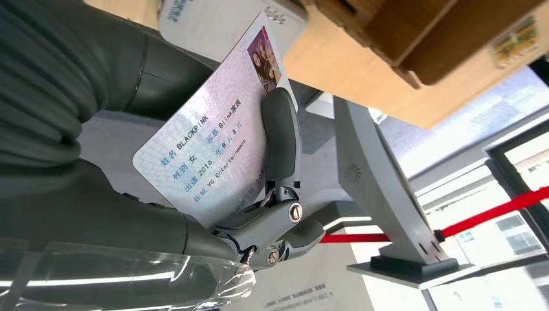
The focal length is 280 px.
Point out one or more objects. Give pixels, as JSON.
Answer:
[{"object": "card reader", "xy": [220, 22]}, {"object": "ID card", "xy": [217, 146]}]

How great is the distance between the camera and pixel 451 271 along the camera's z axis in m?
1.090
